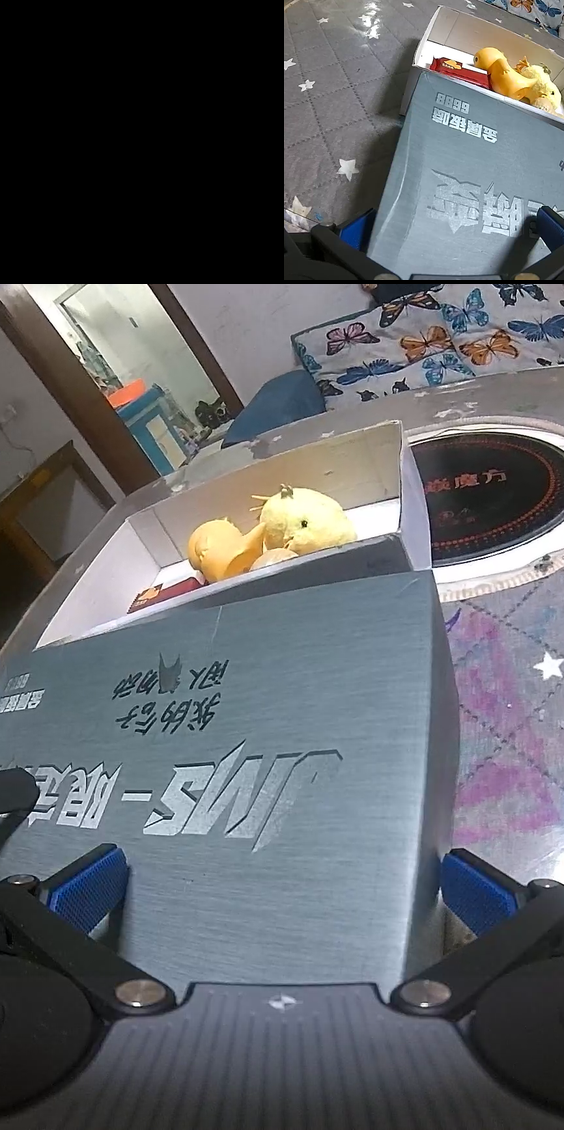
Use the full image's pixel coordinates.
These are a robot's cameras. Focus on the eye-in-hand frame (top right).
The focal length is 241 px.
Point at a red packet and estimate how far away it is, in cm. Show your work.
Pixel: (462, 72)
Edges: (432, 61), (490, 81)
Size in pixels = √((490 − 432)² + (81 − 61)²) = 61 px
Physical size ≈ 7.9 cm
Distance = focal length × physical size / size in pixels = 241 × 7.9 / 61 = 31.2 cm
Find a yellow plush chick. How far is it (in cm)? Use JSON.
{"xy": [544, 86], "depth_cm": 32.0}
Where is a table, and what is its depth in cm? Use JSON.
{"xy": [291, 80], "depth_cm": 23.2}
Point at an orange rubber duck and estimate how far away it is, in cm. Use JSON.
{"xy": [504, 75], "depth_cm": 30.3}
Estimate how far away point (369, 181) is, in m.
0.205
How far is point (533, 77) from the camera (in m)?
0.324
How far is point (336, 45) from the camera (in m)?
0.290
